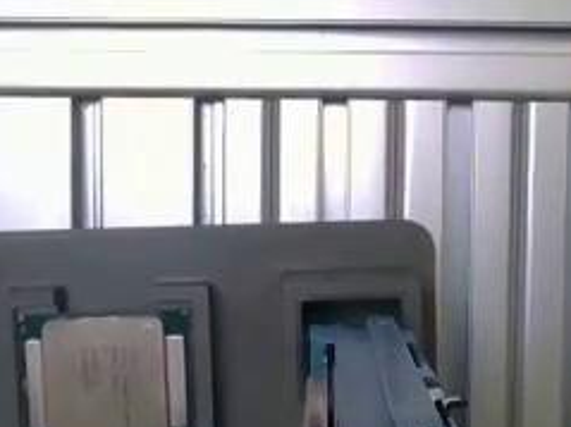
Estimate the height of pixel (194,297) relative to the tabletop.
16 mm
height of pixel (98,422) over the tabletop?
22 mm
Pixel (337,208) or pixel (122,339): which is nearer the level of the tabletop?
pixel (337,208)
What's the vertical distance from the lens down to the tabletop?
304 mm
